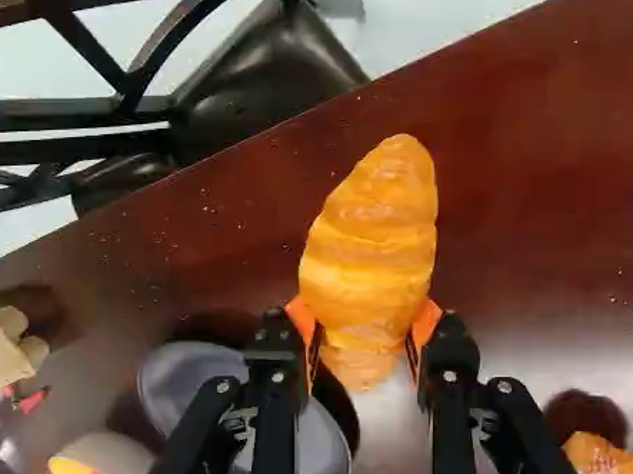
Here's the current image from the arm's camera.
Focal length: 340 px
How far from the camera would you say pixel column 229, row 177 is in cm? 26.4
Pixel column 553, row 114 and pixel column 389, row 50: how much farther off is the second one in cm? 66.5
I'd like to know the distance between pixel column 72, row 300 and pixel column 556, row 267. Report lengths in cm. 47.3
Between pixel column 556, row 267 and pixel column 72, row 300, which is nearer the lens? pixel column 556, row 267
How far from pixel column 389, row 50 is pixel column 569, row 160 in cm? 78.1
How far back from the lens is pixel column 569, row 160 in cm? 17.2
